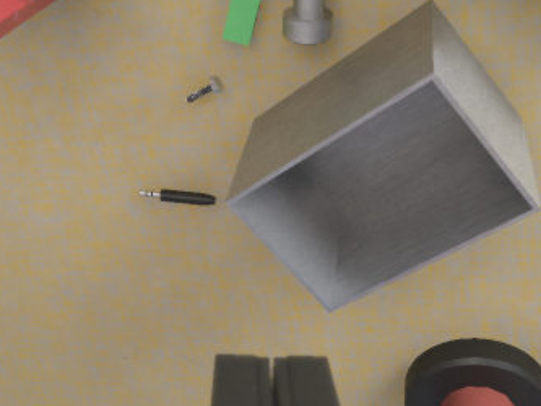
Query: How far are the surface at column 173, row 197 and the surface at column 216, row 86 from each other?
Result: 83 mm
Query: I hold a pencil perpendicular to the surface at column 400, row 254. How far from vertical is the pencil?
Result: 90°
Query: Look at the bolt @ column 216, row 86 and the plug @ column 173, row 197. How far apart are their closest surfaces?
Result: 62 mm
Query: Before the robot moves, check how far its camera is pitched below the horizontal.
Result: 54°
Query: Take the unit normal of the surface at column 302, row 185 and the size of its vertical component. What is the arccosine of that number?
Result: 89°
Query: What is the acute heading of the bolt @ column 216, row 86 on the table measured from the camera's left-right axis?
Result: 33°
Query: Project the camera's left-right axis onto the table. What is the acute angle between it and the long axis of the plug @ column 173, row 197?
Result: 1°
